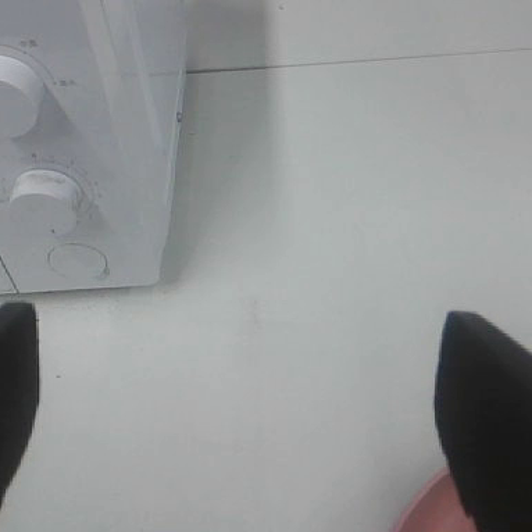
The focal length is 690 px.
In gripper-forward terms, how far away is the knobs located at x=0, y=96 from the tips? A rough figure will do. approx. 0.20 metres
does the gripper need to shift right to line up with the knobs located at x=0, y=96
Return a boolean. false
